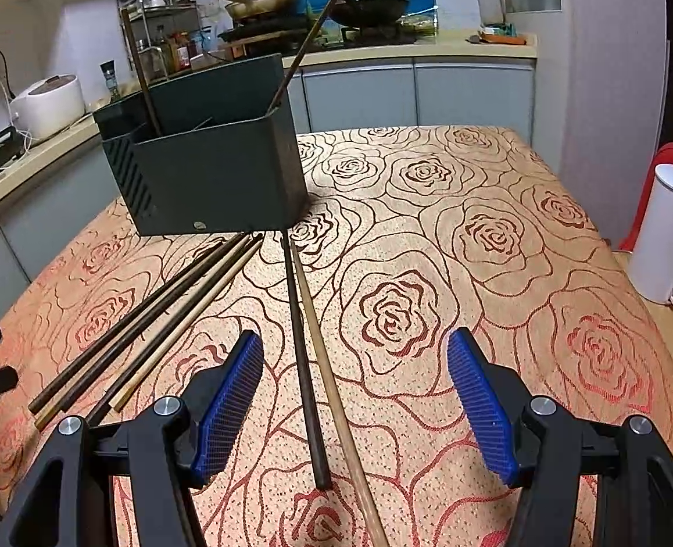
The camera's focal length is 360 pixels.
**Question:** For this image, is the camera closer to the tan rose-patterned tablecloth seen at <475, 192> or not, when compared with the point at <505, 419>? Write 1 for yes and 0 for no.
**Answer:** 0

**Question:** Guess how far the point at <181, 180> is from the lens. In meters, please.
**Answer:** 0.332 meters.

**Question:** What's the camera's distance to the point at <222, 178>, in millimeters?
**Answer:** 322 millimeters.

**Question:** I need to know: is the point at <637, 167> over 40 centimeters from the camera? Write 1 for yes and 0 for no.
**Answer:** 1

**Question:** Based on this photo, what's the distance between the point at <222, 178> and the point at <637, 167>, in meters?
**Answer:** 1.021 meters.

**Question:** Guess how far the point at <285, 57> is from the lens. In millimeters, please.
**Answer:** 1046 millimeters.

